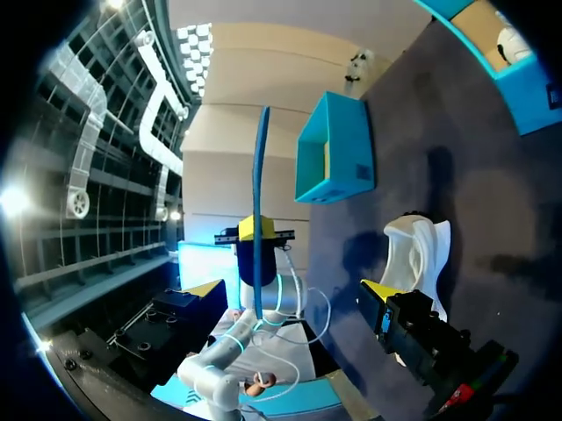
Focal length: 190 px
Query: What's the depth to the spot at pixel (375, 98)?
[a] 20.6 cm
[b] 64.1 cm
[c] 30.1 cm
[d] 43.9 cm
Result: d
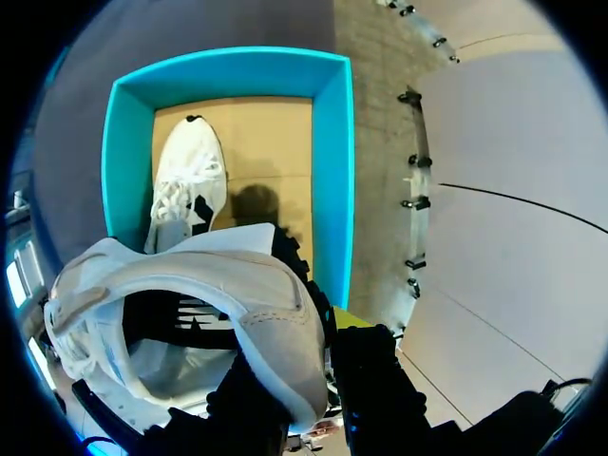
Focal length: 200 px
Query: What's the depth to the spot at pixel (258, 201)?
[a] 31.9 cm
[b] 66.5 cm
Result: a
